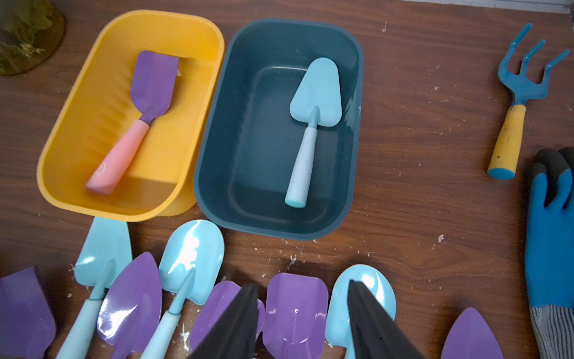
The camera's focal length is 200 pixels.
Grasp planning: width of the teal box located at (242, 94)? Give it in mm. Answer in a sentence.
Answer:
The true width of the teal box located at (242, 94) is 169 mm.
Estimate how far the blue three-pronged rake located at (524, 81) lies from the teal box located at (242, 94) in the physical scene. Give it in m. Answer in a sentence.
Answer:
The real-world distance between the teal box located at (242, 94) and the blue three-pronged rake located at (524, 81) is approximately 0.424 m.
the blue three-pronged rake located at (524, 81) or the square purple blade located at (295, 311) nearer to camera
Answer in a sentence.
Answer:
Weighing the blue three-pronged rake located at (524, 81) against the square purple blade located at (295, 311) for camera distance, the nearer is the square purple blade.
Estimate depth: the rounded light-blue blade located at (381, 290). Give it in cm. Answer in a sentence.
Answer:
The estimated depth of the rounded light-blue blade located at (381, 290) from the camera is 23.0 cm.
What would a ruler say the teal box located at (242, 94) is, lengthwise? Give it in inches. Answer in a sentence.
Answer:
At its longest, the teal box located at (242, 94) measures roughly 9.9 in.
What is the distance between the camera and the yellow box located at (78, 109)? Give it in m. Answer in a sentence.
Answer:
The yellow box located at (78, 109) has a depth from the camera of 0.248 m.
